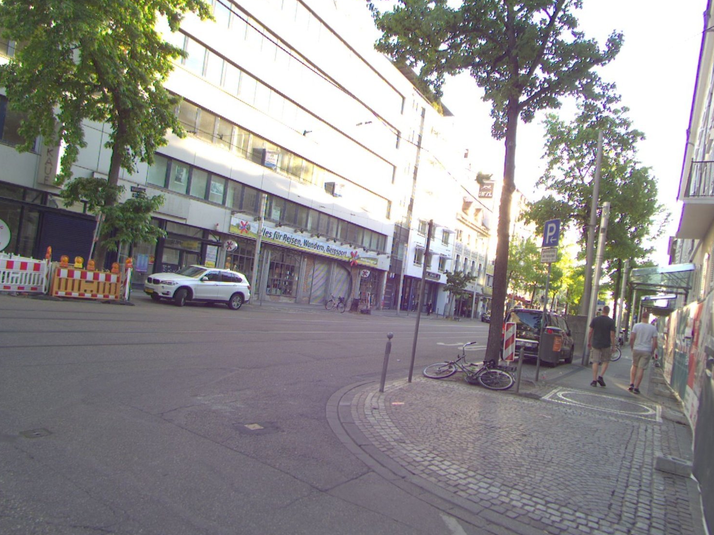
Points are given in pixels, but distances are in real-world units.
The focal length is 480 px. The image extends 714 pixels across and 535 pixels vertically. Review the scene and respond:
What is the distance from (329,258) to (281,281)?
13.4 ft

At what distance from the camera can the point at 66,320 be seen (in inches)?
436

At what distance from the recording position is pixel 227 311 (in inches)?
830

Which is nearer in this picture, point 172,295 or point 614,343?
point 614,343

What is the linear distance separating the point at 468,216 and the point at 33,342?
59.0 meters

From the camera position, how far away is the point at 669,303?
3452 centimetres

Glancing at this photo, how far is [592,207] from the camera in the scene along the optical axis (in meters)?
26.5

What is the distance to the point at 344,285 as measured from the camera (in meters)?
41.4

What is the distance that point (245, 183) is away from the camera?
28.9 meters

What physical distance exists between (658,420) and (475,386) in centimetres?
316

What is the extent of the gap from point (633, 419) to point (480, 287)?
60.9m

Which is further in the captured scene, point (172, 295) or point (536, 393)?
point (172, 295)

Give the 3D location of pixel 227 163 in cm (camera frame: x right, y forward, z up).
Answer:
(-730, 2772, 564)

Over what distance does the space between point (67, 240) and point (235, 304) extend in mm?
7547

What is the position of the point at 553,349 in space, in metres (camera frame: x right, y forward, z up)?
(4.18, 9.94, -1.68)

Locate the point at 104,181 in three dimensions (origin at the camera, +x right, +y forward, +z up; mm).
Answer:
(-9259, 18169, 3041)

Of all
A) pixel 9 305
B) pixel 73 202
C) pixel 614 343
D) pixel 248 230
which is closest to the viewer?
pixel 614 343

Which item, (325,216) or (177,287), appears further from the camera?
(325,216)

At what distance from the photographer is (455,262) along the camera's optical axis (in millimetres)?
58109

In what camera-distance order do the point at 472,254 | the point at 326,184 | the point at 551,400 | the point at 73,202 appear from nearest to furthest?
the point at 551,400, the point at 73,202, the point at 326,184, the point at 472,254

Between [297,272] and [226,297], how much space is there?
42.4 ft

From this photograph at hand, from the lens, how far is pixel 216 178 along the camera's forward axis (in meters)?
28.1

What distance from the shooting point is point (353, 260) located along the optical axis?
38985 millimetres
